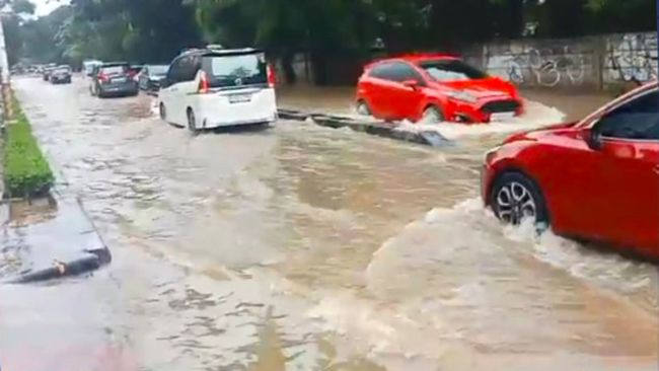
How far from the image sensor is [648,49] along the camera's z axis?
21.8m

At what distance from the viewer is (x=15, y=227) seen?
9852mm

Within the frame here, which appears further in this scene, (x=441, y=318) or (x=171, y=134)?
(x=171, y=134)

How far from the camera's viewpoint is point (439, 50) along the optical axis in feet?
106

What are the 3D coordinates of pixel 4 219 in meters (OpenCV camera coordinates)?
(-3.50, 0.37, 10.39)

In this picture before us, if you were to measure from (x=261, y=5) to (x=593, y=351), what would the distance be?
27.8 meters

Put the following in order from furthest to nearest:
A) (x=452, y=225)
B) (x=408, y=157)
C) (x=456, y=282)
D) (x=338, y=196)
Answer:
(x=408, y=157) → (x=338, y=196) → (x=452, y=225) → (x=456, y=282)

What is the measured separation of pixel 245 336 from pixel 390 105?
505 inches

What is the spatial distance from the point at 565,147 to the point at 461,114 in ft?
31.1

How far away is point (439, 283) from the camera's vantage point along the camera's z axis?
709cm

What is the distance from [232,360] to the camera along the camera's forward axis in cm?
572

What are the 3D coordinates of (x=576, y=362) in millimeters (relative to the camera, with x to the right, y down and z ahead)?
(1371, 982, 5352)

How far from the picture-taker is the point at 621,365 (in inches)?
209

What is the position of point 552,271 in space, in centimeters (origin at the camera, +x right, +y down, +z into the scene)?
(167, 64, 721)

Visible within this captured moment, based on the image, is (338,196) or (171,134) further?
(171,134)

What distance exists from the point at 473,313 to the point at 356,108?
15.0 meters

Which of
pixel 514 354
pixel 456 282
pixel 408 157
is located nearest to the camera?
pixel 514 354

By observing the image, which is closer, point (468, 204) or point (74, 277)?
point (74, 277)

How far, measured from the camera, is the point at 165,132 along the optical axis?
21.2 meters

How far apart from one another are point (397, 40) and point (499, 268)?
27.3 meters

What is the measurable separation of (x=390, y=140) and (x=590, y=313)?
10509 mm

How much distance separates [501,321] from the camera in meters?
6.14

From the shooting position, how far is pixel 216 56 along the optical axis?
19.3 metres
